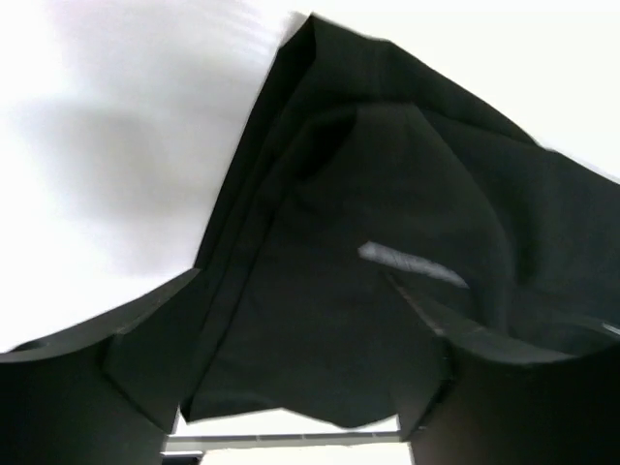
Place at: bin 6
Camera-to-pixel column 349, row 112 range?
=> Estimated at 0.155 meters.
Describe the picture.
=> A wrinkled black cloth lies on a white surface, with dark gripper fingers reaching in from the bottom left and bottom right.
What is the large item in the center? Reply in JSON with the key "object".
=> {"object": "black cloth"}
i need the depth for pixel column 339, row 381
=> That's 0.285 meters.
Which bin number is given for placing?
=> The bin number given is 6.
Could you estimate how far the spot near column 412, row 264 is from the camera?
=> Maybe 0.222 meters.
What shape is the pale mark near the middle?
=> It is a thin, narrow strip.
